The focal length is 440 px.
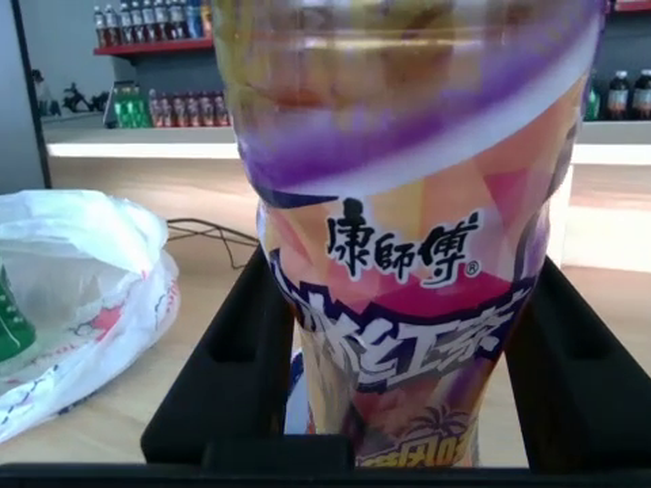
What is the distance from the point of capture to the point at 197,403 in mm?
75

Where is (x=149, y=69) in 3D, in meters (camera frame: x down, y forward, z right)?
(-0.892, 2.351, -0.889)

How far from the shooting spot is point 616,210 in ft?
1.553

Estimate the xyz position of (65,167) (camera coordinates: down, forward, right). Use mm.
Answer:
(-128, 778, -430)

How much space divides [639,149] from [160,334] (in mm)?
486

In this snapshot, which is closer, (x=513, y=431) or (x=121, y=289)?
(x=513, y=431)

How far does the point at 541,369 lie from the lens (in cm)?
8.3

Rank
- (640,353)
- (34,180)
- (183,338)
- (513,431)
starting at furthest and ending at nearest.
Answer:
(34,180)
(183,338)
(640,353)
(513,431)

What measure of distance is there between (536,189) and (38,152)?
2.512ft

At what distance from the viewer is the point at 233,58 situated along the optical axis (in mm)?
69

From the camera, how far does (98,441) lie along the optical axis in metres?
0.368

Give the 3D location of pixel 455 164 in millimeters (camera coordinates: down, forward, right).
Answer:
(-12, 64, 19)

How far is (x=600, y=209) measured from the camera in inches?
18.92

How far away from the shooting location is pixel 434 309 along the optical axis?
7.8 cm

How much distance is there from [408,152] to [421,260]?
0.062 feet

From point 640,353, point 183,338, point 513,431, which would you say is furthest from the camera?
point 183,338

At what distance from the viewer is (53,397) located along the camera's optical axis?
0.381m

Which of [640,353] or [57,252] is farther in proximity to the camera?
[57,252]

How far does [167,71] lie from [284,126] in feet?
8.298

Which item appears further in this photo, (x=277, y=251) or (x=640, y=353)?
(x=640, y=353)

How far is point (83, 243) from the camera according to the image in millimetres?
531

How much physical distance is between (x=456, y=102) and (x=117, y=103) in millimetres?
2478

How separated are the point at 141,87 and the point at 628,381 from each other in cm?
267.6
